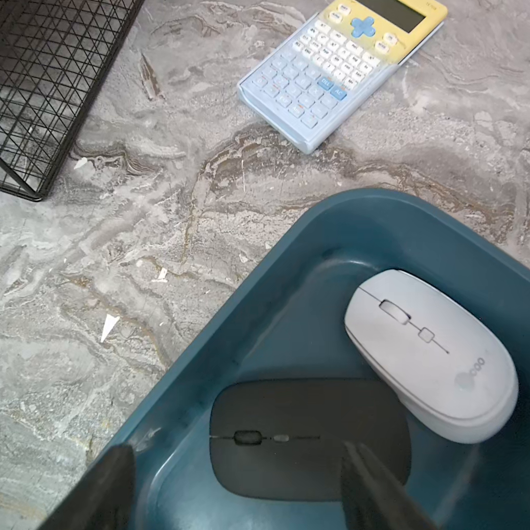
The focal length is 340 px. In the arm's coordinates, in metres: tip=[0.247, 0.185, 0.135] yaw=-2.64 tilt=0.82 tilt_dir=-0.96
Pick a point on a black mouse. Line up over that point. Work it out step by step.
Black mouse: at (284, 425)
Where the gripper would land: (262, 432)
Gap right in the image ≈ 0.012 m
Gap up in the image ≈ 0.004 m
Image right, in the arm's axes = (cos(yaw), sin(yaw)) = (cos(-2.64), sin(-2.64)) = (-0.877, -0.481)
Image up, in the arm's axes = (-sin(yaw), cos(yaw)) = (0.481, -0.877)
Move = gap right · image right + gap up · image up = 0.012 · (-0.877, -0.481) + 0.004 · (0.481, -0.877) = (-0.009, -0.009) m
Target = tip + move = (0.247, 0.185) + (-0.009, -0.009) = (0.238, 0.176) m
Distance to move = √((-0.009)² + (-0.009)²) = 0.013 m
Already lined up (within 0.02 m)? 0.013 < 0.02, so yes
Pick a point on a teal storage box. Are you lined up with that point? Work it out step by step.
Teal storage box: at (523, 496)
Where the gripper would land: (262, 432)
Gap right in the image ≈ 0.124 m
Gap up in the image ≈ -0.023 m
Image right, in the arm's axes = (cos(yaw), sin(yaw)) = (cos(-2.64), sin(-2.64)) = (-0.877, -0.481)
Image up, in the arm's axes = (-sin(yaw), cos(yaw)) = (0.481, -0.877)
Move = gap right · image right + gap up · image up = 0.124 · (-0.877, -0.481) + (-0.023) · (0.481, -0.877) = (-0.120, -0.039) m
Target = tip + move = (0.247, 0.185) + (-0.120, -0.039) = (0.127, 0.146) m
Distance to move = √((-0.120)² + (-0.039)²) = 0.126 m
Lined up (within 0.02 m)? 0.126 ≥ 0.02, so no
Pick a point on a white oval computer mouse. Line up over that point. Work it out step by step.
White oval computer mouse: at (444, 364)
Where the gripper would land: (262, 432)
Gap right in the image ≈ 0.100 m
Gap up in the image ≈ 0.034 m
Image right, in the arm's axes = (cos(yaw), sin(yaw)) = (cos(-2.64), sin(-2.64)) = (-0.877, -0.481)
Image up, in the arm's axes = (-sin(yaw), cos(yaw)) = (0.481, -0.877)
Move = gap right · image right + gap up · image up = 0.100 · (-0.877, -0.481) + 0.034 · (0.481, -0.877) = (-0.071, -0.078) m
Target = tip + move = (0.247, 0.185) + (-0.071, -0.078) = (0.176, 0.107) m
Distance to move = √((-0.071)² + (-0.078)²) = 0.105 m
Already lined up (within 0.02 m)? 0.105 ≥ 0.02, so no
